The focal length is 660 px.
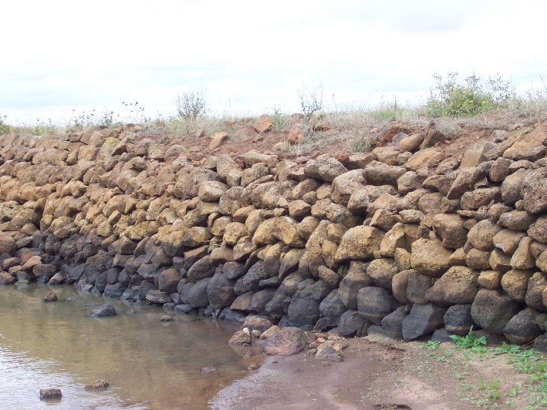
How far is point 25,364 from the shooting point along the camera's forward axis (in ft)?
28.2

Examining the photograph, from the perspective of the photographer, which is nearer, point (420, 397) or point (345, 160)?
point (420, 397)

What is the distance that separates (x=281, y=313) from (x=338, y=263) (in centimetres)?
132

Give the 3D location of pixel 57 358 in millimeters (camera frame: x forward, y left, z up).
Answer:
(8834, 2870, -2045)

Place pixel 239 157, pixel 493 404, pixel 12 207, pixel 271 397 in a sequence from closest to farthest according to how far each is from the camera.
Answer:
pixel 493 404 → pixel 271 397 → pixel 239 157 → pixel 12 207

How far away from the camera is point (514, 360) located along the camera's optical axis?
21.6 feet

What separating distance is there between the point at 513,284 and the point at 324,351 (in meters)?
2.37

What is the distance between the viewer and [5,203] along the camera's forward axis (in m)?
16.9

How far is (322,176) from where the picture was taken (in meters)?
10.1

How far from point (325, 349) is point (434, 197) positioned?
233cm

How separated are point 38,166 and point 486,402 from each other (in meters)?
14.2

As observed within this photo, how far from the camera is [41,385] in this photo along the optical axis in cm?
770

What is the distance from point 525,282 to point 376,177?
3103 millimetres

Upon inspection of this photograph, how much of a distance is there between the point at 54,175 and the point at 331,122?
7.48 m

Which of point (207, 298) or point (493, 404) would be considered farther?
point (207, 298)

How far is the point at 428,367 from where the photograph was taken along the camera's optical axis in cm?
699

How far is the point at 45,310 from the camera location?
11.9 metres

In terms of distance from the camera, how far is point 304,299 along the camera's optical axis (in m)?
9.35

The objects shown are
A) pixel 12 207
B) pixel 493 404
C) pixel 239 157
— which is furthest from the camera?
pixel 12 207

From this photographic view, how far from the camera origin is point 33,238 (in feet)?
52.0

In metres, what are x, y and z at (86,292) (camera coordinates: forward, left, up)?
(13.58, 3.83, -1.79)

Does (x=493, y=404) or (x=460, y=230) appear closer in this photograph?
(x=493, y=404)

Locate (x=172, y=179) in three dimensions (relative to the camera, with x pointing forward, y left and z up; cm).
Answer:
(1318, 200, 50)
